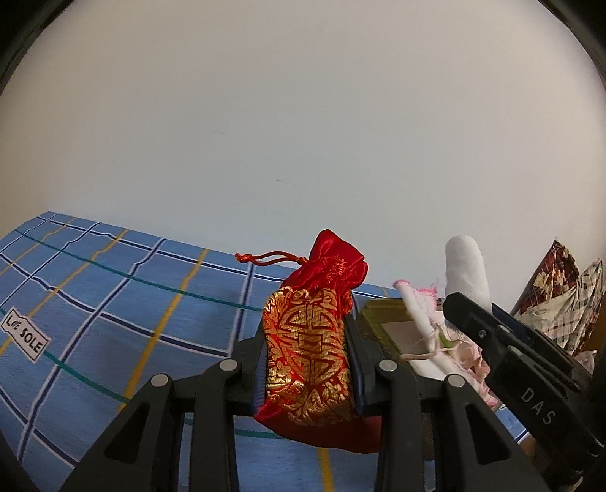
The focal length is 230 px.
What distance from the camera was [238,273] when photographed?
314 mm

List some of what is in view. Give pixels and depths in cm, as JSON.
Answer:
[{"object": "blue checked cloth", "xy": [114, 302], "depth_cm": 18.9}]

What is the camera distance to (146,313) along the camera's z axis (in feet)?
0.650

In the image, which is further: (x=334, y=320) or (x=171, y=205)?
(x=171, y=205)

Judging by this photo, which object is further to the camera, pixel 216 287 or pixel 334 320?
pixel 216 287

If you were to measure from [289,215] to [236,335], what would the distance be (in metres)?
0.185

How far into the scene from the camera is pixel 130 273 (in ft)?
0.782

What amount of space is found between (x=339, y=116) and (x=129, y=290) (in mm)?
346

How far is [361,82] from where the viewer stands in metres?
0.264

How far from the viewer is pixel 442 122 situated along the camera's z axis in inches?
11.52

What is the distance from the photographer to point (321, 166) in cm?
30.8

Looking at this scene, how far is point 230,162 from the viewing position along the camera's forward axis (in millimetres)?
296

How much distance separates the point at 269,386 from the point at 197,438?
4.0 cm

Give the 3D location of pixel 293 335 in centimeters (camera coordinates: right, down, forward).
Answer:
(-0.4, 3.9, 9.7)

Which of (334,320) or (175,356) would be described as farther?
(175,356)

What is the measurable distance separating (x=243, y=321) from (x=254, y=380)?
0.174 metres

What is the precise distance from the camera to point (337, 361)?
8.4cm

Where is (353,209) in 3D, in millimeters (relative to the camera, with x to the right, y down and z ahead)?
(75, -54, 339)
